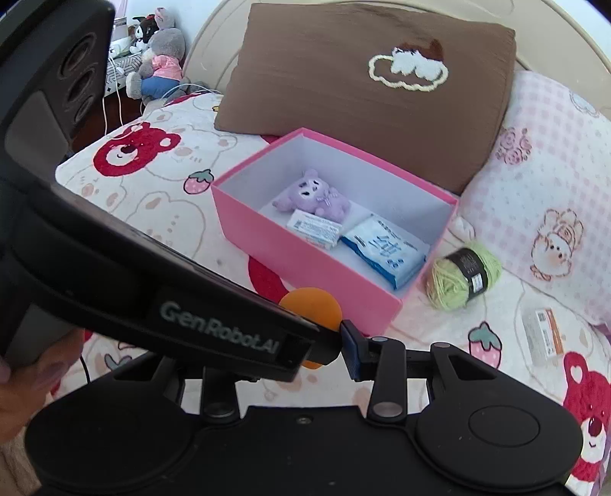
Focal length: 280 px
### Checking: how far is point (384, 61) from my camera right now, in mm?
Approximately 424 millimetres.

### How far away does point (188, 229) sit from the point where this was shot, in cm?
Approximately 45.5 centimetres.

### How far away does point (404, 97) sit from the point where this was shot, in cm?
Approximately 43.4 centimetres.

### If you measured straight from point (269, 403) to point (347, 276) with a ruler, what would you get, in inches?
Approximately 6.6 inches.

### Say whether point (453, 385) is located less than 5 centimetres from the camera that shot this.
No.

